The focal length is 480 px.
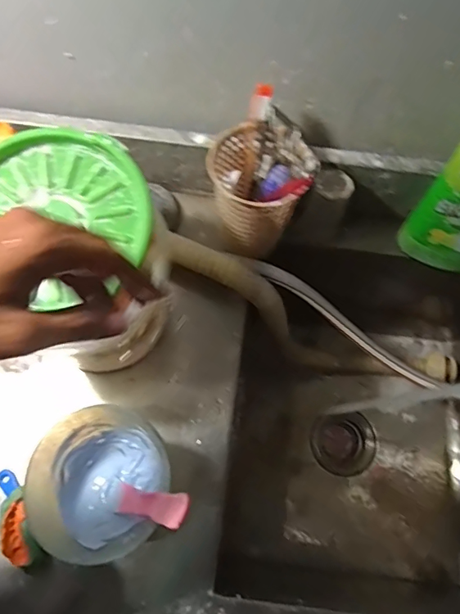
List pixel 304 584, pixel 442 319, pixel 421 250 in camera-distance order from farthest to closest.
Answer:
pixel 442 319 > pixel 304 584 > pixel 421 250

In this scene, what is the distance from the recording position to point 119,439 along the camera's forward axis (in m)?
0.490

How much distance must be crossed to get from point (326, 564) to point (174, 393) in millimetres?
393

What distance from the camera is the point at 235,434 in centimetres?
82.2

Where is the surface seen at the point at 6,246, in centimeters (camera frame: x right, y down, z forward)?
(-11.4, -3.1, 24.5)

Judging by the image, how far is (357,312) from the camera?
0.949 metres

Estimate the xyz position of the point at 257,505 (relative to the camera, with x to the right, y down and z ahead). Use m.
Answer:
(0.044, 0.320, 0.771)

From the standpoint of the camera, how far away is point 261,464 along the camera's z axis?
0.794 meters

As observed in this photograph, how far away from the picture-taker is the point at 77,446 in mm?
473

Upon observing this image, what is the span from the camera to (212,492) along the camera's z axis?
49.2cm

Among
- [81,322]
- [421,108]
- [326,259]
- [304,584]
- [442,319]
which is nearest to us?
[81,322]

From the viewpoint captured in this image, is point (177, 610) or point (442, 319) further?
point (442, 319)

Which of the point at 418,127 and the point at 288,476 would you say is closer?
the point at 418,127

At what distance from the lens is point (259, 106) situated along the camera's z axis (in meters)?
0.464

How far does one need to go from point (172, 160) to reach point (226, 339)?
9.04 inches

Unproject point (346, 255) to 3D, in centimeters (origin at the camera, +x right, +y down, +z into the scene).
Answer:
(22.7, -9.9, 93.2)

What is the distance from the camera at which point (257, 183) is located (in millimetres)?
530

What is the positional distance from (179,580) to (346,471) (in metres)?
0.423

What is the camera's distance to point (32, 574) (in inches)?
18.38

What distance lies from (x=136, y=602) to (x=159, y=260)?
1.069 feet

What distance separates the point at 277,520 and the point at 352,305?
0.425 metres

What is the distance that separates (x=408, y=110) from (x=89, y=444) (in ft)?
1.545
